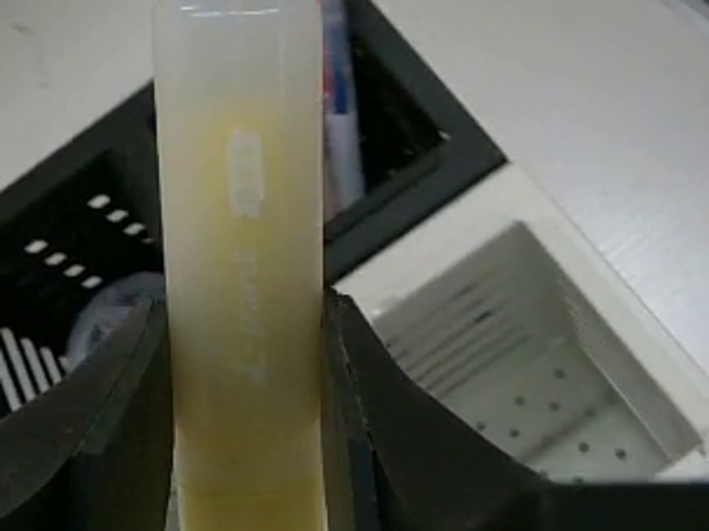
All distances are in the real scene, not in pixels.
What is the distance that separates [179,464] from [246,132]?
2.09 inches

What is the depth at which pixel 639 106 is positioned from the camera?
0.400m

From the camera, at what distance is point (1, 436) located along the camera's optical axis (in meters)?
0.090

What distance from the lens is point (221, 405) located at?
0.467 ft

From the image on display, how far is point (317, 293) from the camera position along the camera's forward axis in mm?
143

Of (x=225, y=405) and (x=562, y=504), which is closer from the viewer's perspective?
(x=562, y=504)

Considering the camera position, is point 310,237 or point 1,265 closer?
point 310,237

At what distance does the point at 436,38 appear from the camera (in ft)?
1.454

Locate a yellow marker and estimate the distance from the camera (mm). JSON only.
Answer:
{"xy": [237, 167], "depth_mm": 134}

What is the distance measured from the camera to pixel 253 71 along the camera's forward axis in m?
0.132

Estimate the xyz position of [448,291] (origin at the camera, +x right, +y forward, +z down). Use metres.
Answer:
(0.026, 0.263, 0.007)

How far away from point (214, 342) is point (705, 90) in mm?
316

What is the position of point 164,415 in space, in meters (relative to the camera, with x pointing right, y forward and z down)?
(-0.025, 0.123, 0.020)

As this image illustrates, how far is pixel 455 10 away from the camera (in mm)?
446

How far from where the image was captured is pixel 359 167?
32.4cm

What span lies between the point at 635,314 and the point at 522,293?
0.176 ft

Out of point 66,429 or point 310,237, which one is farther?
point 310,237

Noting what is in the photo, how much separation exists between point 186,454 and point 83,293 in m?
0.237
